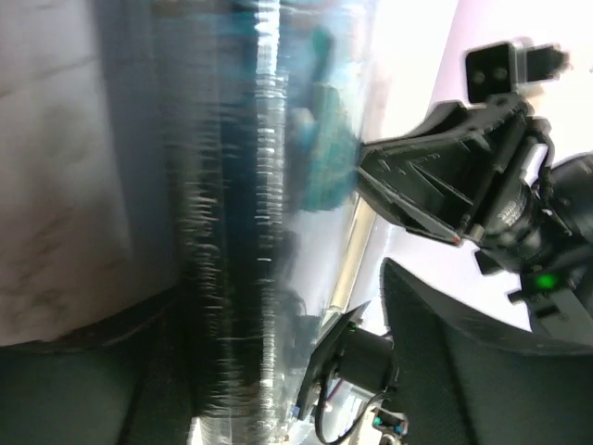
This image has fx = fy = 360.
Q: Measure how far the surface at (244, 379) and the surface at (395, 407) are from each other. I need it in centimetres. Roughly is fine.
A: I'd say 31 centimetres.
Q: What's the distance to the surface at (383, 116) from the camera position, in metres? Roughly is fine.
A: Estimated at 0.35 metres.
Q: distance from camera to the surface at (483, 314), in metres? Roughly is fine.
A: Depth: 0.09 metres.
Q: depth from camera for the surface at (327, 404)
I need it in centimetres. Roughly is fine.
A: The surface at (327, 404) sits about 42 centimetres away.
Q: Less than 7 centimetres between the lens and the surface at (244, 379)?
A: no
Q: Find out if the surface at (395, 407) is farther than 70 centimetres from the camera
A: no
